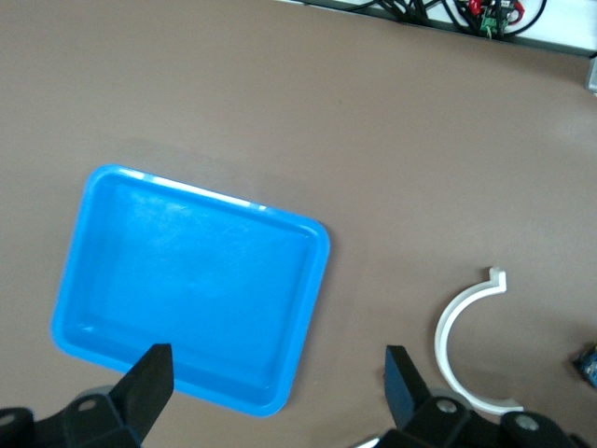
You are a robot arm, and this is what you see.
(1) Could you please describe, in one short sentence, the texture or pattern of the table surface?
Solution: The table surface is plain brownish-grey and looks smooth.
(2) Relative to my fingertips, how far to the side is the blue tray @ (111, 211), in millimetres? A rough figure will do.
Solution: Estimate: 256 millimetres to the left.
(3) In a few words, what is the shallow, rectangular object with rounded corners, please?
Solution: A blue plastic tray
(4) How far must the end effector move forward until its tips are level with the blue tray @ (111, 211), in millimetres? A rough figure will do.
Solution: It's 344 millimetres.
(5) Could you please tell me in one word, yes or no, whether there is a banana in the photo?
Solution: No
